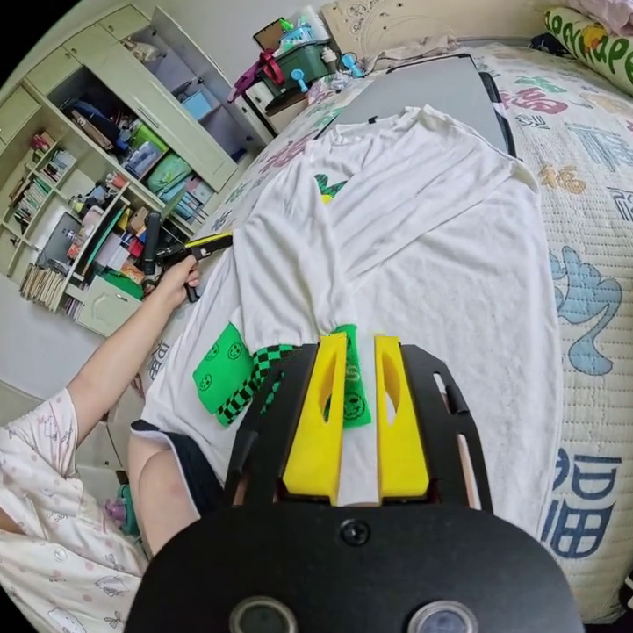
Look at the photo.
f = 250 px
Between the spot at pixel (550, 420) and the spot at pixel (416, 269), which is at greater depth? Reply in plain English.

Of the two, the spot at pixel (550, 420) and the spot at pixel (416, 269), the farther is the spot at pixel (416, 269).

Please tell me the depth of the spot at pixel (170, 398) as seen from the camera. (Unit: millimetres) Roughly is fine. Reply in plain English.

The spot at pixel (170, 398) is at a depth of 489 mm.

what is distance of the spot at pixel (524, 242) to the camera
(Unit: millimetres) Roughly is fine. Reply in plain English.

Along the camera's viewing axis, the spot at pixel (524, 242) is 224 mm out.

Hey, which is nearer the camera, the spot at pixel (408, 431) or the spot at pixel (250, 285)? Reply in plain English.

The spot at pixel (408, 431) and the spot at pixel (250, 285) differ in depth, and the closer of them is the spot at pixel (408, 431).

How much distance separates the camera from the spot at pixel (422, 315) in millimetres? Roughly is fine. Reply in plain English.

The camera's distance to the spot at pixel (422, 315) comes out to 257 mm.

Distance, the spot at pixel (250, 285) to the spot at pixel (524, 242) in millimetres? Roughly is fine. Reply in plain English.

The 3D distance between the spot at pixel (250, 285) and the spot at pixel (524, 242) comes to 451 mm.

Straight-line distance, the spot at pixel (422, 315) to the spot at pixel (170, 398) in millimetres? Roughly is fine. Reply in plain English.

Straight-line distance, the spot at pixel (422, 315) to the spot at pixel (170, 398): 533 mm.

